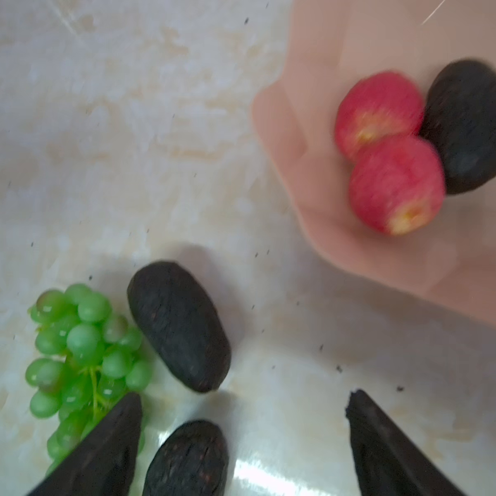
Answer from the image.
> Is the red fruit located at column 397, row 181 lost if only the left half of the frame is kept?
yes
> I want a half-size crop that excludes the avocado located at column 468, row 126. Which half do I discard, right or left?
right
> In an image editor, if I drag the gripper horizontally until it overlaps the red fruit located at column 397, row 181, which direction, right or left, do I drag?
right
